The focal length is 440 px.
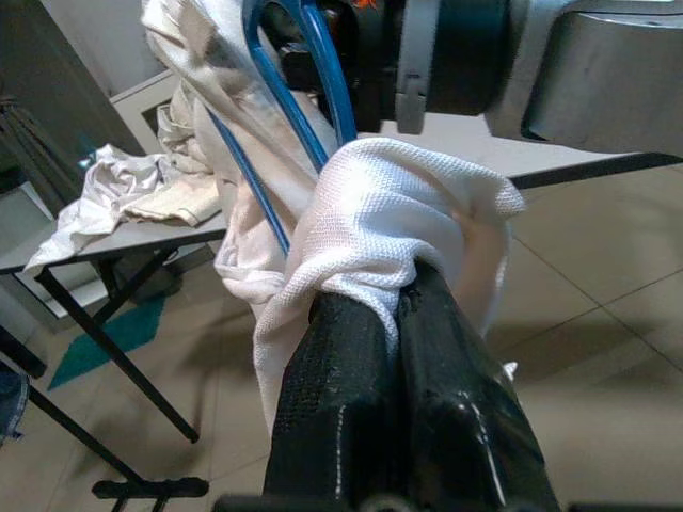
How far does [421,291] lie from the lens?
2.91 inches

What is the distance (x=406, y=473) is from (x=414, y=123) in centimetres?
13.1

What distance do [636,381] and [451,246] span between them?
3.278 ft

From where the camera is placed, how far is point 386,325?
0.222ft

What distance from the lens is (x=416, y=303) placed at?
0.233 feet

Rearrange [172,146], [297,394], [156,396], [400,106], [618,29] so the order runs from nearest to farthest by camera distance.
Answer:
1. [297,394]
2. [618,29]
3. [400,106]
4. [172,146]
5. [156,396]

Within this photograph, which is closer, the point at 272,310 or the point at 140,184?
the point at 272,310

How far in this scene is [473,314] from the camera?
0.378ft

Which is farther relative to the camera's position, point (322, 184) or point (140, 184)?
point (140, 184)

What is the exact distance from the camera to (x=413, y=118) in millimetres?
161

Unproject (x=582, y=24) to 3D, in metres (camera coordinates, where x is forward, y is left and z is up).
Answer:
(0.126, -0.070, 0.070)

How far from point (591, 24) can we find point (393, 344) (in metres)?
0.119

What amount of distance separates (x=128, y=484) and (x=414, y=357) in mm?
1184

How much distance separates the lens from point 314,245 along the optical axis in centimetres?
8.1

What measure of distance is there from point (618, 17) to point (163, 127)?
774mm

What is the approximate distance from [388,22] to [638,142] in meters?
0.093

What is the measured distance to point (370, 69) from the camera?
152 mm

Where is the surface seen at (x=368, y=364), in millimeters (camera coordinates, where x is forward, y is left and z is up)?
(61, -3, -15)

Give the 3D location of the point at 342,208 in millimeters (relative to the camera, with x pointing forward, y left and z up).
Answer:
(78, 1, 9)

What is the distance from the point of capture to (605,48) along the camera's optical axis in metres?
0.126

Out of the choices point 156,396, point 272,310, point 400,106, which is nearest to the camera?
point 272,310

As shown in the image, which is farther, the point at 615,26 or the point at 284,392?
the point at 615,26

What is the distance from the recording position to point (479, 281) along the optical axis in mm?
110
